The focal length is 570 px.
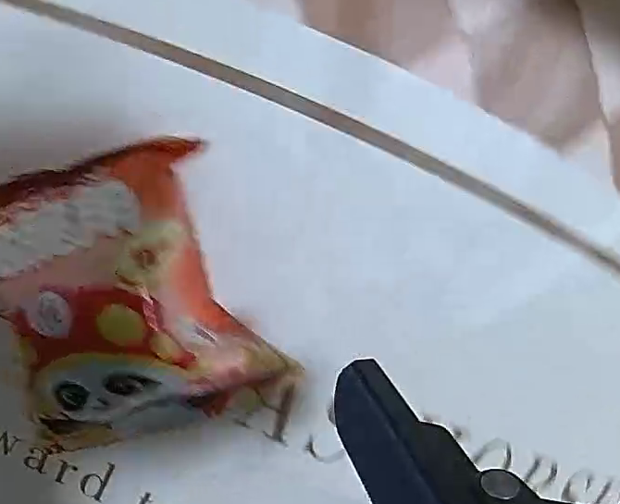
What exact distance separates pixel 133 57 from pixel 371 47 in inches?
2.61

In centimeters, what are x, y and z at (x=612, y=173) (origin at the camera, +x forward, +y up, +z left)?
(16.2, 2.2, -9.9)

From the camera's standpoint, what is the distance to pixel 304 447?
17.3cm

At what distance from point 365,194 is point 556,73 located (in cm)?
7.2

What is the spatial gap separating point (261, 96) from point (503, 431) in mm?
131

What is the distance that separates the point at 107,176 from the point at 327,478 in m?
0.118

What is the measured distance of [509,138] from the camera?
156mm

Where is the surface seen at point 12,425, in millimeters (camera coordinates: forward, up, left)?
(166, -61, 96)

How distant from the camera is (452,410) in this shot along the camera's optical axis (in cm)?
17.2

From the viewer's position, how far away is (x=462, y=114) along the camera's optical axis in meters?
0.153

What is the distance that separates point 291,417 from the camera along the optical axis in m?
0.170

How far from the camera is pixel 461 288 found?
16.2cm

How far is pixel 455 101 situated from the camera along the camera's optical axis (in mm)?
152

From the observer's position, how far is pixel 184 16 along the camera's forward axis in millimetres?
144
